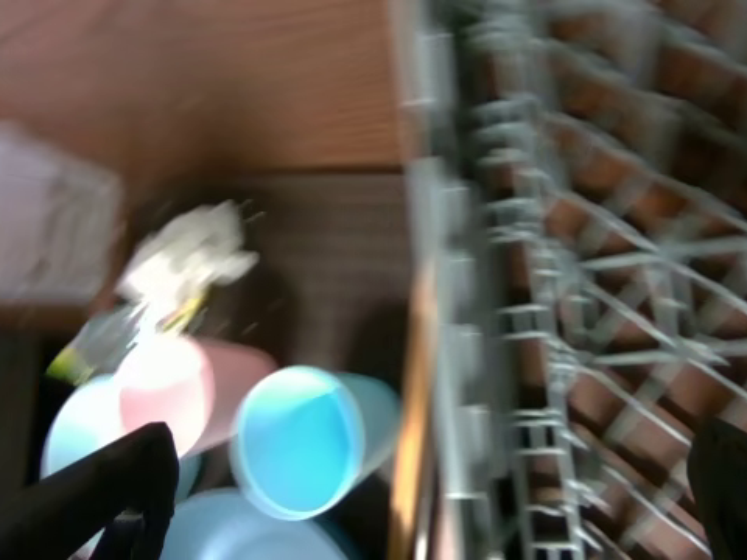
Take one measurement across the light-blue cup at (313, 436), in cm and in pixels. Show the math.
Real span: about 7.5 cm
Edge pixels: (300, 519), (325, 371)
Span in the image = sqrt((325 - 300)^2 + (519 - 371)^2) = 150 px
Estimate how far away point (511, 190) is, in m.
0.32
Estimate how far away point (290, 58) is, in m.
0.41
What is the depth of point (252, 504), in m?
0.34
